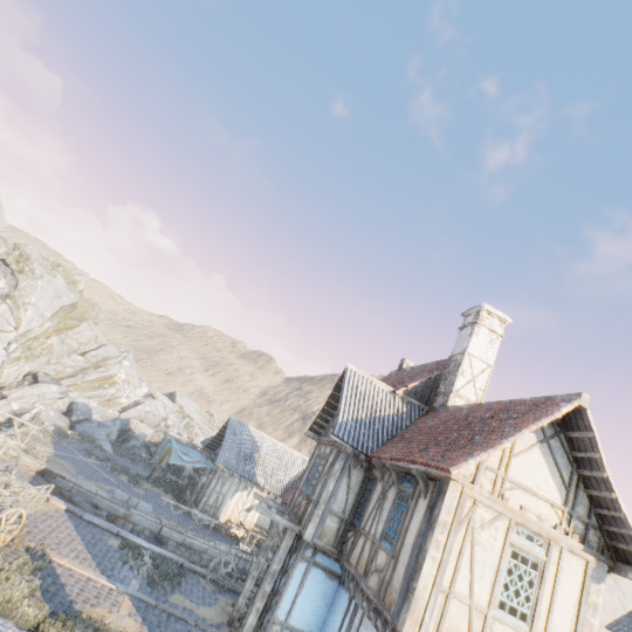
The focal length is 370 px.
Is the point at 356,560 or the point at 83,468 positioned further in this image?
the point at 83,468

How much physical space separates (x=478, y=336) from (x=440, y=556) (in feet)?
31.3

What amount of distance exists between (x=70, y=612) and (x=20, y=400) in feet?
84.6

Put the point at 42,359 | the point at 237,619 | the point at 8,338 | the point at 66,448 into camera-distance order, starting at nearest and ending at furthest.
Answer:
the point at 237,619 < the point at 66,448 < the point at 8,338 < the point at 42,359

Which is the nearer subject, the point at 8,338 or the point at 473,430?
the point at 473,430

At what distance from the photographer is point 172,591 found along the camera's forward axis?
13606 mm

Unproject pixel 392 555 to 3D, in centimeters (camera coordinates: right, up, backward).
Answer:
(176, -550, -874)

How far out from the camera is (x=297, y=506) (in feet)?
45.7

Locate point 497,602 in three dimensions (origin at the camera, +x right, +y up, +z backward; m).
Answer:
(3.74, -5.87, -7.84)

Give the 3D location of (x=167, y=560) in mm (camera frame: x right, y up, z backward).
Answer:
(-5928, -9784, -15167)

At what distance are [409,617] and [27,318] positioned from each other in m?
37.6

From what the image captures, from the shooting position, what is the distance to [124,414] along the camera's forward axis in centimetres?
3545

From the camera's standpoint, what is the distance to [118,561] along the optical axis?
44.8 ft

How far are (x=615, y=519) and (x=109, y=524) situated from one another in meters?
17.7

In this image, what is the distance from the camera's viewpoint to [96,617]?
9.75 m

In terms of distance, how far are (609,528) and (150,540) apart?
64.1 ft

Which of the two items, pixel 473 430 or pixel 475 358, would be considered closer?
pixel 473 430

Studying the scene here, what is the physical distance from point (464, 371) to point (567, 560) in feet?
23.7

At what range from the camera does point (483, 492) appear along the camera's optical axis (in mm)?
8480

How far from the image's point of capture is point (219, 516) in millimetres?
24730

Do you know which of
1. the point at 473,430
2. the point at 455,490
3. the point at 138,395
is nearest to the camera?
the point at 455,490

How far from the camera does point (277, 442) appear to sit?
2908 centimetres

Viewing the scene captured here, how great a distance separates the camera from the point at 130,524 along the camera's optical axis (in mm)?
18800
